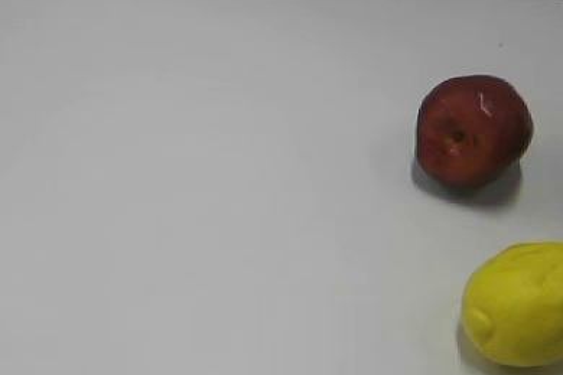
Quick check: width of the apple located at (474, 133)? Just about 6.5 cm.
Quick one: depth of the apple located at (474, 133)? It's 41.3 cm away.
